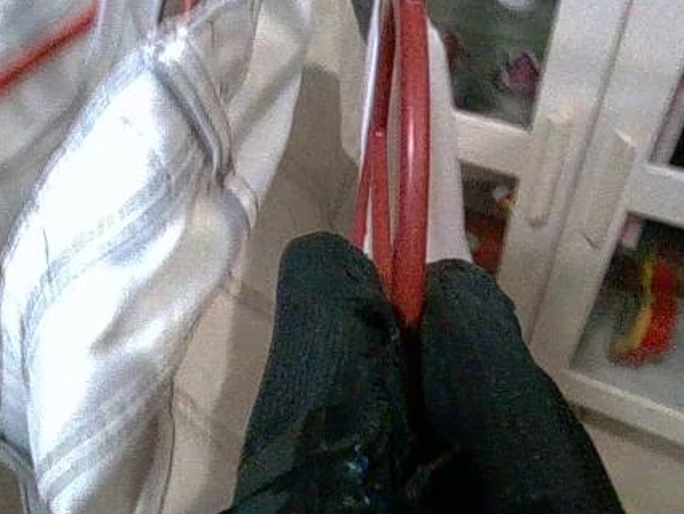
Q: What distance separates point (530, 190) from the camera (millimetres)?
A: 773 millimetres, roughly.
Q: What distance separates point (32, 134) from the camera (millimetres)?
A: 275 millimetres, roughly.
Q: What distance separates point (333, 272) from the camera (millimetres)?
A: 83 millimetres, roughly.
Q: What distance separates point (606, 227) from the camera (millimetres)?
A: 762 millimetres, roughly.
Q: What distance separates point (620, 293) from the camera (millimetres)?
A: 874 millimetres, roughly.
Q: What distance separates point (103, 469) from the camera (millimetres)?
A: 165 millimetres, roughly.
